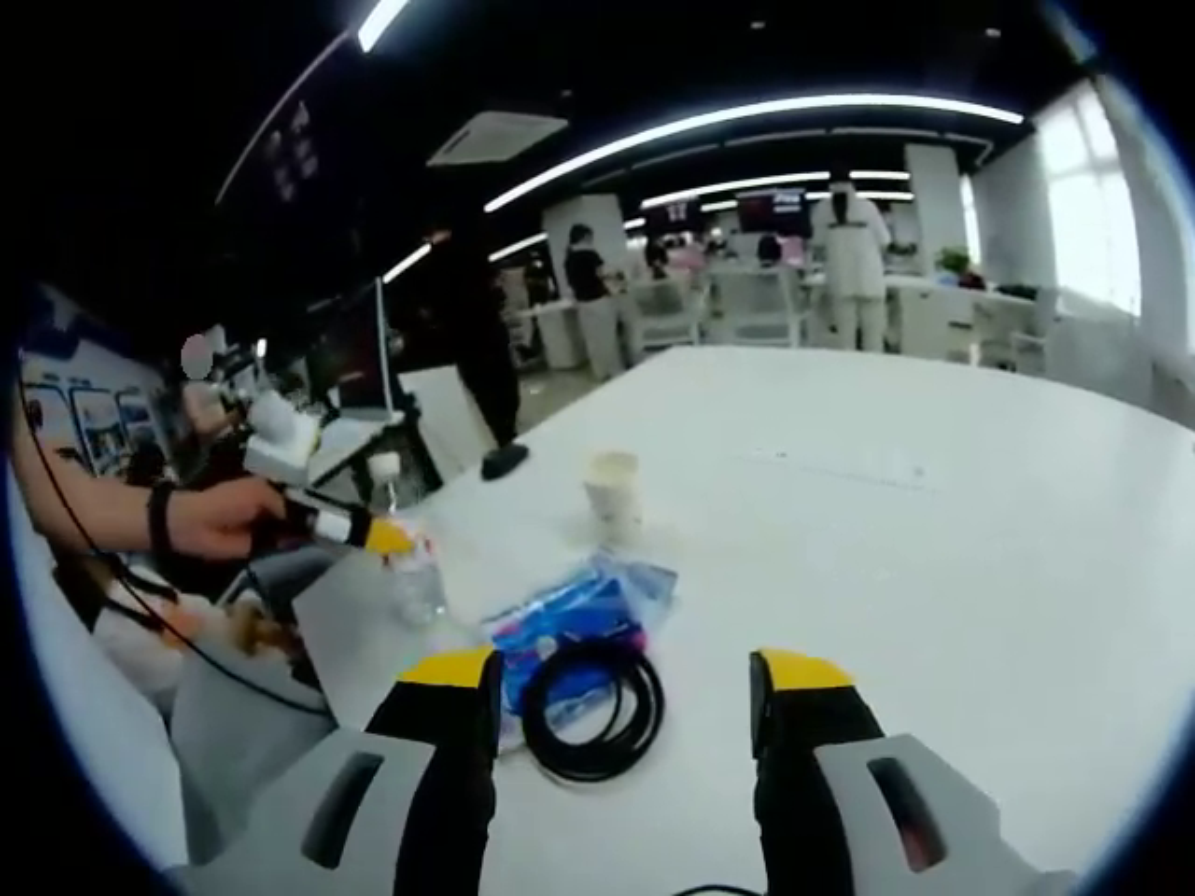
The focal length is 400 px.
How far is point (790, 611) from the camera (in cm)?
29.8
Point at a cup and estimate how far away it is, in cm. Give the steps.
Location: (611, 480)
Edges: (591, 500), (638, 497)
Span in the image = sqrt((638 - 591)^2 + (500 - 497)^2) = 47 px
Physical span ≈ 4.8 cm
Depth = focal length * physical span / span in the image = 400 * 4.8 / 47 = 40.9 cm
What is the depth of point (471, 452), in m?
2.089
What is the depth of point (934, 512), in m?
0.337
